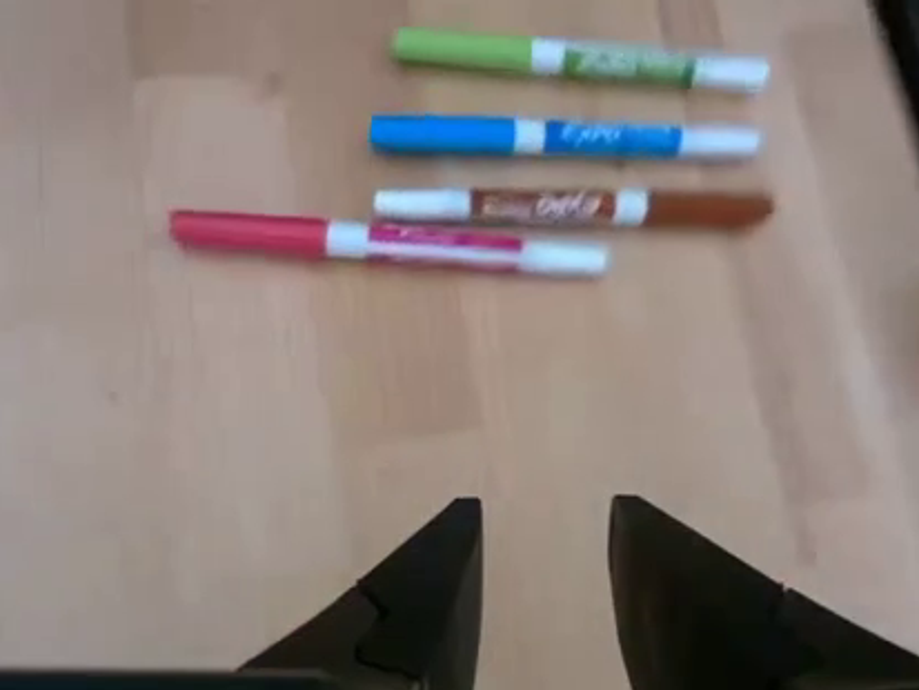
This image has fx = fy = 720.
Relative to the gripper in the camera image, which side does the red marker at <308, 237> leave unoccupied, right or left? right
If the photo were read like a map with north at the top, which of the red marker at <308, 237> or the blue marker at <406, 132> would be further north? the blue marker
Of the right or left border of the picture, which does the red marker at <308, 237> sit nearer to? left
